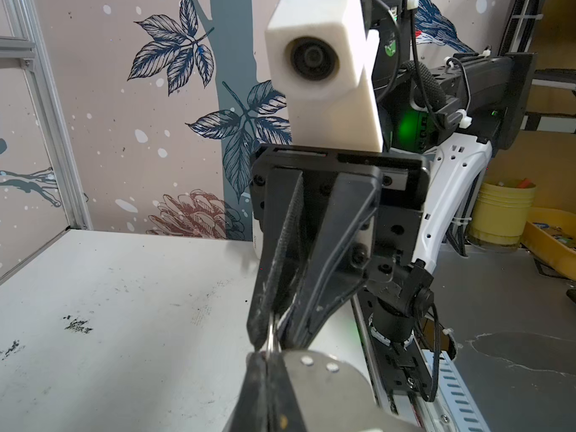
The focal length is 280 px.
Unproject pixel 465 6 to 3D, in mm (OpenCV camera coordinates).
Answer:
(338, -379, 561)

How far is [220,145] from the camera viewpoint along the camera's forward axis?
2.212 feet

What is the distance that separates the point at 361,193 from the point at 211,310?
0.464 meters

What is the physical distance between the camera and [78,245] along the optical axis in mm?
664

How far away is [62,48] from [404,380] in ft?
2.947

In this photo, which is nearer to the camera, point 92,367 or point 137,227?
point 92,367

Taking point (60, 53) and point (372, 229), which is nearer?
point (372, 229)

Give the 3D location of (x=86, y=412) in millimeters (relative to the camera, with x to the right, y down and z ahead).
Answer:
(-269, 243, 366)

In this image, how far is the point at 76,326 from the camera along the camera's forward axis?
472 mm

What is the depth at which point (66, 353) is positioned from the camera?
430mm

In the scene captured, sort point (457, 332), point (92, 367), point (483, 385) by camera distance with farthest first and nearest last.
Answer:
point (457, 332) > point (483, 385) > point (92, 367)

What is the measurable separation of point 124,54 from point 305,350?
27.81 inches

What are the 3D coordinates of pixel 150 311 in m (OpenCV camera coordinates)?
(-0.257, 0.165, 0.515)

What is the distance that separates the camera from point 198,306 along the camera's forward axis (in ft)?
1.757

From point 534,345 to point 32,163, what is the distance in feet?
3.534

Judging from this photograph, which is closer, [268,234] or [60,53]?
[268,234]

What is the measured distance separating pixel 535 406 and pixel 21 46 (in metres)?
1.079

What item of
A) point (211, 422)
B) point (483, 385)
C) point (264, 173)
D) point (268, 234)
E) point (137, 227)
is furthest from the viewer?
point (137, 227)

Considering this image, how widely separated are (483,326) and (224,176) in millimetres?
606

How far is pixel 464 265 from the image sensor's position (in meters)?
0.704

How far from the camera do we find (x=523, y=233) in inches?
30.38

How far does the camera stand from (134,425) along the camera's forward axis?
0.360m

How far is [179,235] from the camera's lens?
0.802 m
